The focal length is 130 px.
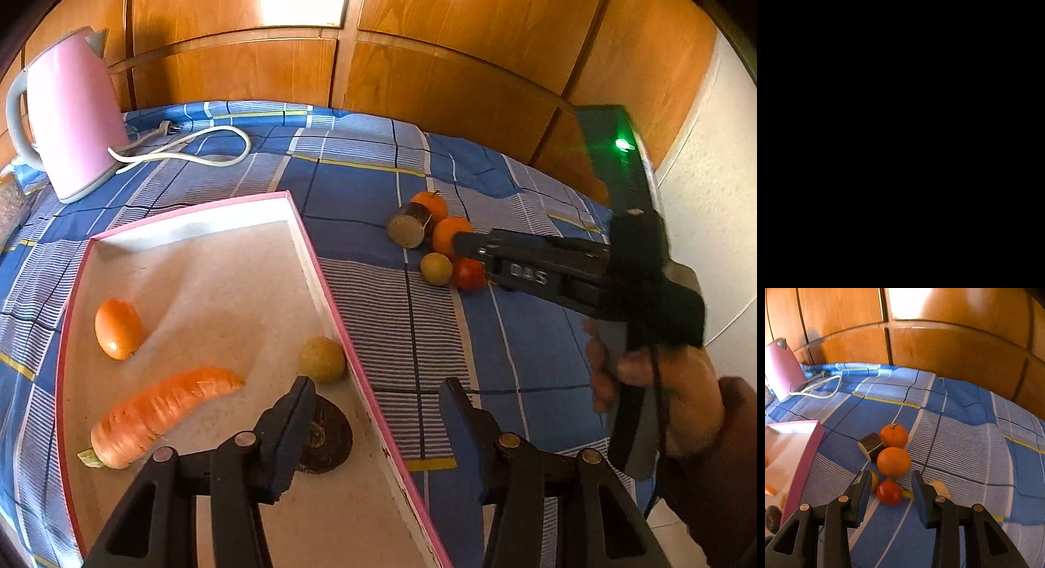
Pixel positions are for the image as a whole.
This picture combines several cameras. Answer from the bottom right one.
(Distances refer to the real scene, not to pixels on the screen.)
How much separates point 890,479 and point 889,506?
1.31 inches

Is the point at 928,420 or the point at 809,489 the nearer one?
the point at 809,489

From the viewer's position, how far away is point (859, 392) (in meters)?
0.299

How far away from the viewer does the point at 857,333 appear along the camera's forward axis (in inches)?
12.56

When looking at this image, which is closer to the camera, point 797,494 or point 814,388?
point 797,494

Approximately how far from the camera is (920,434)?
211 millimetres

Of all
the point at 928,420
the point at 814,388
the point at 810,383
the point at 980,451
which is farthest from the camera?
the point at 810,383

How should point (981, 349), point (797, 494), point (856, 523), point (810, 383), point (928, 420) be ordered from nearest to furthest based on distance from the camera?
1. point (856, 523)
2. point (797, 494)
3. point (928, 420)
4. point (981, 349)
5. point (810, 383)

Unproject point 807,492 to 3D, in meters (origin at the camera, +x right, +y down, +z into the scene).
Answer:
(-0.136, 0.090, 0.133)

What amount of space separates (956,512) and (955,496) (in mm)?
94

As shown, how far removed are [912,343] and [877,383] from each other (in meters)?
0.151

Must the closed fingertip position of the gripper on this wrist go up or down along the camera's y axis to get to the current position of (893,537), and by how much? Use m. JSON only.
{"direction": "down", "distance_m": 0.072}

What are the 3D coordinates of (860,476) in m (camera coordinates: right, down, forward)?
(-0.059, 0.064, 0.162)

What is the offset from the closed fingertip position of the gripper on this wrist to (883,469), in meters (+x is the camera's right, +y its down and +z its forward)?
(-0.013, 0.002, 0.021)

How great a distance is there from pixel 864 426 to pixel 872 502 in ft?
0.437

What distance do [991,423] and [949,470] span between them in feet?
0.400

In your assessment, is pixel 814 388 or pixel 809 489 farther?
pixel 814 388

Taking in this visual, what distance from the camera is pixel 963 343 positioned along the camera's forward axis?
26.3 centimetres

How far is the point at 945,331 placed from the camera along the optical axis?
0.257 metres

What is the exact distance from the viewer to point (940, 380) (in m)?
0.310

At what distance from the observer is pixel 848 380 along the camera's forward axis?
0.351 meters

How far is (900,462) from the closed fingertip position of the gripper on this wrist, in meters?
0.023

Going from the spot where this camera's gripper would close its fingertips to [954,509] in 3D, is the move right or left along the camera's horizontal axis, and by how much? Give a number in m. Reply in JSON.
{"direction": "right", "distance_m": 0.043}

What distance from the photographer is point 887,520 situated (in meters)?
0.122

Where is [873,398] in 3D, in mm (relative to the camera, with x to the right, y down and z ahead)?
(-67, -65, 282)

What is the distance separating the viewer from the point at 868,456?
164 mm

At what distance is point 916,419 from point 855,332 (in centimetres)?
34.5
